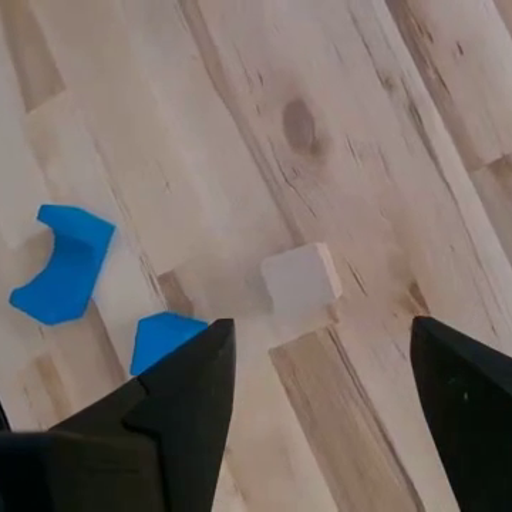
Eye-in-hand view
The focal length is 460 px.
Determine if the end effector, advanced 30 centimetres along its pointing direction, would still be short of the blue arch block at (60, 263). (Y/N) N
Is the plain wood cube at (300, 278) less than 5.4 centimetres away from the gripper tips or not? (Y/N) N
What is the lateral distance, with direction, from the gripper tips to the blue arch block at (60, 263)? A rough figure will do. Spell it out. left by fourteen centimetres
